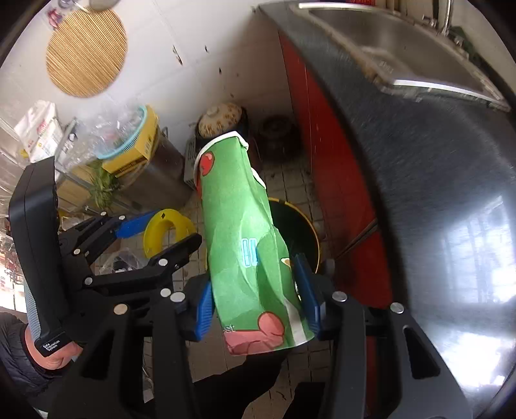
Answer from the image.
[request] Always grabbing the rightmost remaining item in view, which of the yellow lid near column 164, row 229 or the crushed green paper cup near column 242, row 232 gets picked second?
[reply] The yellow lid
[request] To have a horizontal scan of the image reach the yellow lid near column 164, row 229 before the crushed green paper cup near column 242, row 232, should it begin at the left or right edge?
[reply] Left
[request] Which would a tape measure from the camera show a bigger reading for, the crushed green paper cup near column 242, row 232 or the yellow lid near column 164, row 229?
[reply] The yellow lid
